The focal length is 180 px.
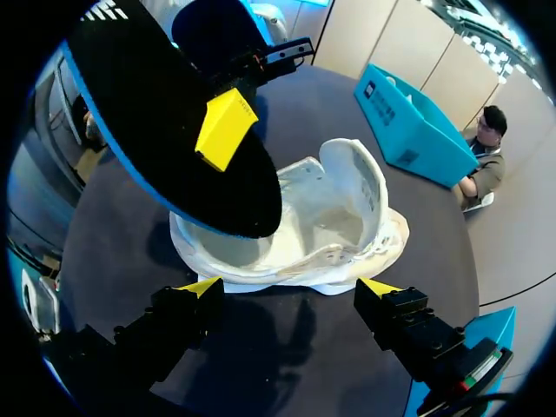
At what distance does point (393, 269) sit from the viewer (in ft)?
0.813

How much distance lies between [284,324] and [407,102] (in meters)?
0.454

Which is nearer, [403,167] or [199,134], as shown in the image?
[199,134]

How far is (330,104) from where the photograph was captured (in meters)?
0.435

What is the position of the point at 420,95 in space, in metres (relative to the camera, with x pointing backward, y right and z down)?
(-0.461, 0.505, -0.456)

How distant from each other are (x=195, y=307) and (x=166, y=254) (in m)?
0.171

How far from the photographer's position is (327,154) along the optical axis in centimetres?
12.8

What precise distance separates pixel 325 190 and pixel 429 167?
0.381m

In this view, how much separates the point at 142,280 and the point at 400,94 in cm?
58.0

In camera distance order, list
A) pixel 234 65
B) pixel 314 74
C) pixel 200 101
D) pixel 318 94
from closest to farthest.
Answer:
1. pixel 200 101
2. pixel 234 65
3. pixel 318 94
4. pixel 314 74

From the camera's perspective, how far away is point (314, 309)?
0.660ft

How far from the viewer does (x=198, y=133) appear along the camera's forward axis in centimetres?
7.5

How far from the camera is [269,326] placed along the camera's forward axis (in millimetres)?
182

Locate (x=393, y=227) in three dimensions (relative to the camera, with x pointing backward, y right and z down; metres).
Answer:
(-0.195, 0.123, 0.016)

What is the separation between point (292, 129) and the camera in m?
0.341

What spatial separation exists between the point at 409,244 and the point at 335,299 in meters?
0.178

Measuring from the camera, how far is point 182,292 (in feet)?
0.237

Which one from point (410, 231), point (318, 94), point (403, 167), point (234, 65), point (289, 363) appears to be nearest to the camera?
point (234, 65)

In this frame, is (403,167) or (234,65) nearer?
(234,65)

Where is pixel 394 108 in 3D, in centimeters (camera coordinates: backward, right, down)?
(-32.2, 24.2, -24.5)

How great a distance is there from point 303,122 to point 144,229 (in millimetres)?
362

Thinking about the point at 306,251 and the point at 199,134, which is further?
the point at 306,251

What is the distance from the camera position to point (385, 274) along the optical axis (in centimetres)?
24.1
